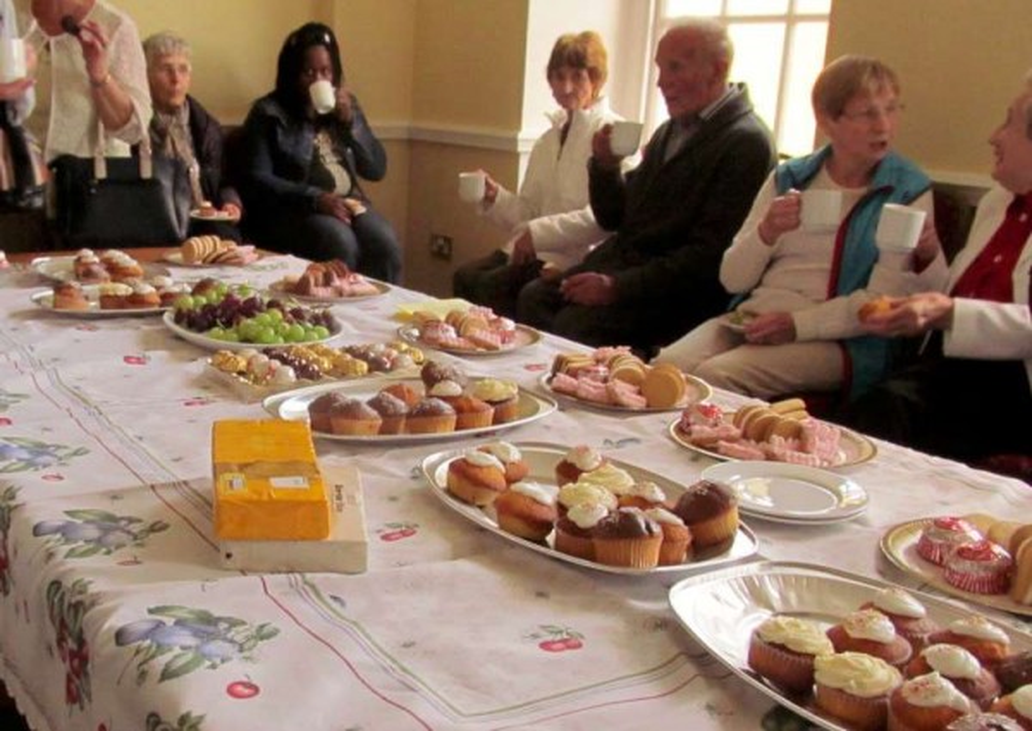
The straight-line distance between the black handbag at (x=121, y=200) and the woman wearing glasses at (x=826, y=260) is 165 cm.
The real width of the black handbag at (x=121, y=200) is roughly 31 cm.
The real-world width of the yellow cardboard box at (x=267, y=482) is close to 12 cm.
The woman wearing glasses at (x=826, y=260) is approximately 40 cm in width.
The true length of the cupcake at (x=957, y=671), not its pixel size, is 8 cm.
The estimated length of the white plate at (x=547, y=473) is 40 cm.
